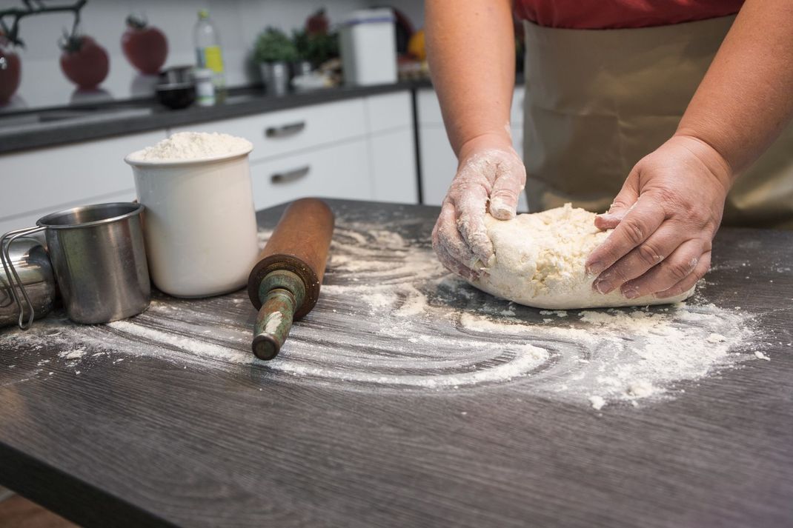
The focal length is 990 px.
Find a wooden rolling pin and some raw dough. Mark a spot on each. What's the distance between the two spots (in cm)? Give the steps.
Wooden rolling pin: pixel (290, 272), depth ~ 109.3 cm
Raw dough: pixel (551, 262), depth ~ 109.8 cm
Gap in the image plane ~ 28.8 cm
Depth gap = 109.8 - 109.3 = 0.5 cm
Straight-line distance = sqrt(gap in the image plane**2 + depth gap**2) = sqrt(28.8**2 + 0.5**2) = 28.8 cm
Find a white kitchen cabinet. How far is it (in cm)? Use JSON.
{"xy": [330, 149], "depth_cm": 232.7}
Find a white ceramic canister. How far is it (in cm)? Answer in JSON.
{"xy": [197, 223], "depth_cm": 113.3}
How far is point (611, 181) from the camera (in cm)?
138.8
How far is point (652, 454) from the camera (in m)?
0.907
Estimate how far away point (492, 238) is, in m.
1.117
